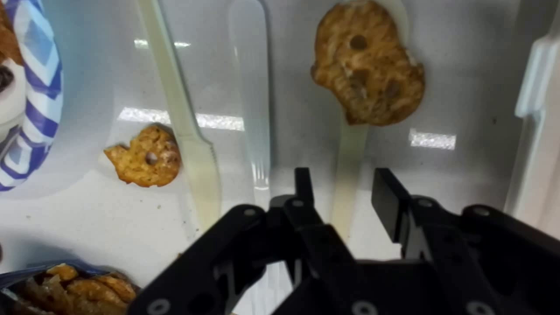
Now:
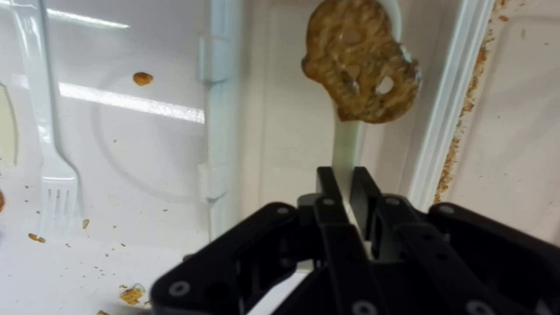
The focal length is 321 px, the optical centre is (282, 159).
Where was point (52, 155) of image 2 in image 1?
hidden
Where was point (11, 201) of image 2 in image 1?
hidden
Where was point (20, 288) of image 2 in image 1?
out of view
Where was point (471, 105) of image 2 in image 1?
out of view
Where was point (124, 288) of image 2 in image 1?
out of view
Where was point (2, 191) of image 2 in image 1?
hidden
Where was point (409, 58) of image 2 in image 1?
moved
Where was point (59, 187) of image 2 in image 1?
hidden
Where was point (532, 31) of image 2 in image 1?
out of view
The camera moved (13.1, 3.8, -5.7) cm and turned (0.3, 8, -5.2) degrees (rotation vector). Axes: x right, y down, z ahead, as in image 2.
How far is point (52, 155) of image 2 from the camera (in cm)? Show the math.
Match in image 1: hidden, so can't triangulate
Estimated depth ≈ 24.2 cm
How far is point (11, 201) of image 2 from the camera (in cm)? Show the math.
Match in image 1: hidden, so can't triangulate
Estimated depth ≈ 25.7 cm
